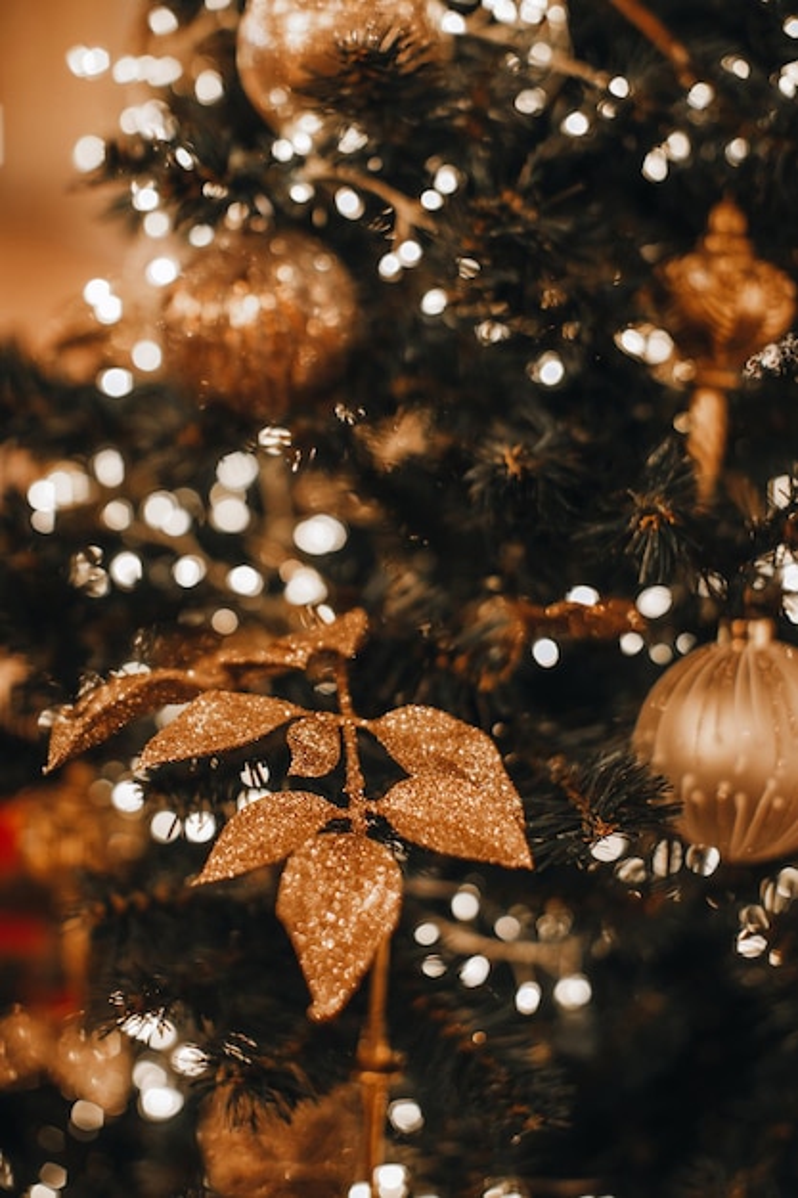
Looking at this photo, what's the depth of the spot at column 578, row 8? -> 0.817 metres
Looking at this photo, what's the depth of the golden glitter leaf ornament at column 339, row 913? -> 0.562 metres
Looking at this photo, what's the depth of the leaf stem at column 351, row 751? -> 0.610 metres
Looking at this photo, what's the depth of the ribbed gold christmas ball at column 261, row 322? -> 0.750 metres
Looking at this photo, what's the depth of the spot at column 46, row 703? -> 0.811 metres
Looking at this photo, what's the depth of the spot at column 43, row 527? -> 0.880 metres
